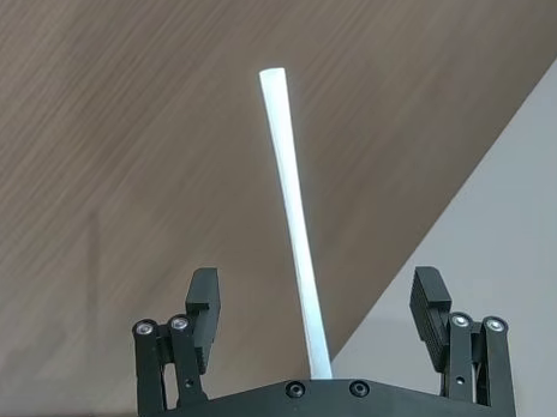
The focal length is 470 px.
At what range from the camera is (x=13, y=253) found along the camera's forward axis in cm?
29.8

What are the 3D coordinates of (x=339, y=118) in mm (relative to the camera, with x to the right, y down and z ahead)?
(57, -85, 435)

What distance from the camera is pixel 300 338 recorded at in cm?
65.4

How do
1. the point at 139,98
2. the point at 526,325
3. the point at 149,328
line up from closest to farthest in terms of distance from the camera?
the point at 149,328 → the point at 139,98 → the point at 526,325

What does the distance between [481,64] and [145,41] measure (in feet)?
1.440

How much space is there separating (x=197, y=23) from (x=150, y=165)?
0.332 feet

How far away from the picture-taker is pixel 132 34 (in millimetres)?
269

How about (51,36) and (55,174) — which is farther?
(55,174)

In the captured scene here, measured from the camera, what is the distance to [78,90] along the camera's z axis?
26.7 centimetres

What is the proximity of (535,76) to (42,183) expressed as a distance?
2.293ft

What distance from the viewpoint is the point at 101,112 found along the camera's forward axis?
11.15 inches

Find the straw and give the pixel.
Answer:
[294,221]

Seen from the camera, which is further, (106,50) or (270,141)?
(270,141)

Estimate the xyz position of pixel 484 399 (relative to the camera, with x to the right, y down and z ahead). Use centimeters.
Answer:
(6.0, 5.5, 13.6)

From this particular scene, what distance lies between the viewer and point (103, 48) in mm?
263

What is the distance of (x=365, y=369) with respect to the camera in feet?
2.363

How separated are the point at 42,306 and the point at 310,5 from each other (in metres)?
0.286

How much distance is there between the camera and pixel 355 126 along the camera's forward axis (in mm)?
460
